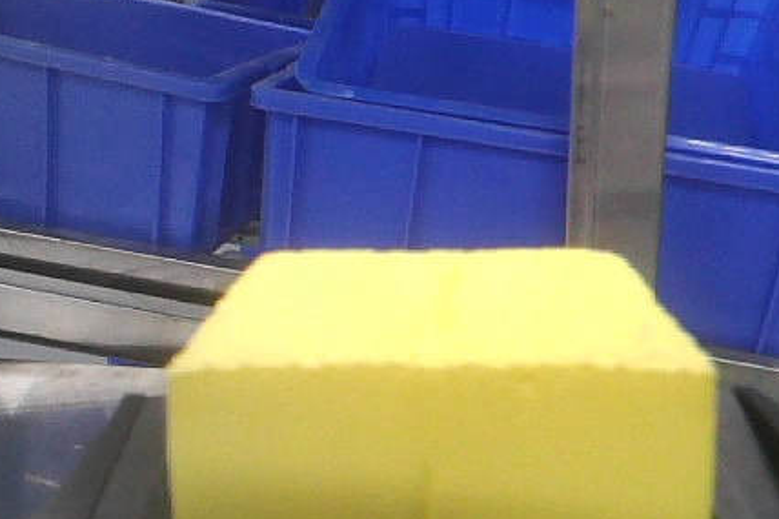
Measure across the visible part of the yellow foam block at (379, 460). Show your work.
Physical size ~ 4.8 cm
Opposite edges: (170, 460), (714, 460)
Apparent size = 714 - 170 = 544 px
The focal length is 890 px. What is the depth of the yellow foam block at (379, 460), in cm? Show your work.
Depth = focal length * physical size / apparent size = 890 * 4.8 / 544 = 7.9 cm
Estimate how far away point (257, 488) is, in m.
0.079
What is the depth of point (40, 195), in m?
0.736
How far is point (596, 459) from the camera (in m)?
0.078
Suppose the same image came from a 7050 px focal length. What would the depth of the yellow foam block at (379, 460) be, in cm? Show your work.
Depth = focal length * physical size / apparent size = 7050 * 4.8 / 544 = 62.2 cm
